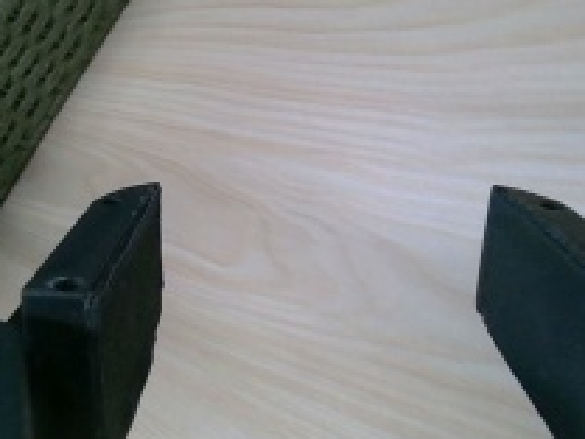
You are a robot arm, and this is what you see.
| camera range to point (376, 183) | 235 mm |
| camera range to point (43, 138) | 397 mm |
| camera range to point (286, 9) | 312 mm |
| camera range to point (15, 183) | 389 mm |
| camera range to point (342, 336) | 215 mm |
